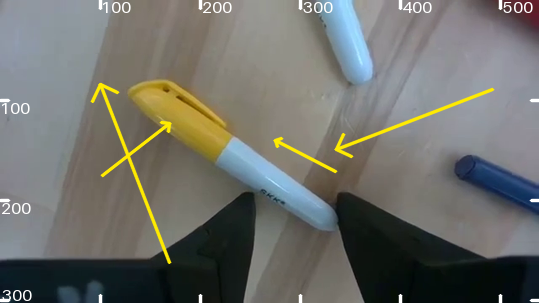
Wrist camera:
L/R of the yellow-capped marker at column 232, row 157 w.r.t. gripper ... Left
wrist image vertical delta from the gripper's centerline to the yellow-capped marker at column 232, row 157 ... Up: 22 mm
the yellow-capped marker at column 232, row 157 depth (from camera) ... 91 mm
